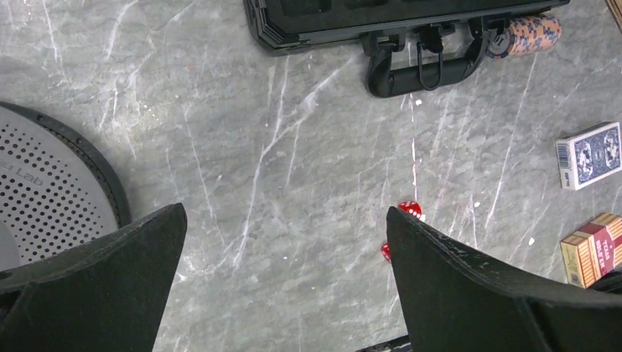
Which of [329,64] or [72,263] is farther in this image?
[329,64]

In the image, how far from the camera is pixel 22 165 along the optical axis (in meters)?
0.205

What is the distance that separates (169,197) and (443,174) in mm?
283

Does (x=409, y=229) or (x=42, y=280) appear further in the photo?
(x=409, y=229)

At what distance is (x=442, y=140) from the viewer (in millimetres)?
396

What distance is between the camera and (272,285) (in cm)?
34.3

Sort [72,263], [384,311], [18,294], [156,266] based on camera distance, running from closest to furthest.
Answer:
1. [18,294]
2. [72,263]
3. [156,266]
4. [384,311]

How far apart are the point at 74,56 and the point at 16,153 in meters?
0.099

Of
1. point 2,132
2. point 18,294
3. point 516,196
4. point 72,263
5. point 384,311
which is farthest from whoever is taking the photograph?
point 516,196

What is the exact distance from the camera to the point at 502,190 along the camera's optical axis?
43.7 centimetres

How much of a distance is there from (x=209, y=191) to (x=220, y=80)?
9.5 cm

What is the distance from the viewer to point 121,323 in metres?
0.096

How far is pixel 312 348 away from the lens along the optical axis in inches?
14.43

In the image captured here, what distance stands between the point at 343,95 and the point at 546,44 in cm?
23.3

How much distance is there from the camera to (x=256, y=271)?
0.336 m

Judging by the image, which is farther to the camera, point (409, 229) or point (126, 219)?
point (126, 219)

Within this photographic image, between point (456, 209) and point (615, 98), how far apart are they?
294 millimetres

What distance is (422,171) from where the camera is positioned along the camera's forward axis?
392 mm

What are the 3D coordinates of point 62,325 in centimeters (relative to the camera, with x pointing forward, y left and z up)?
(7.1, 5.0, -3.0)

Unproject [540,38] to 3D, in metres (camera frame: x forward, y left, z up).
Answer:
(0.380, -0.239, 0.144)

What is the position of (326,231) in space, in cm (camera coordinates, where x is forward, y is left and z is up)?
(35.8, -1.5, -5.5)

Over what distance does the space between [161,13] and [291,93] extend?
0.125 metres

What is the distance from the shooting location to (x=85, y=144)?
27.1 centimetres
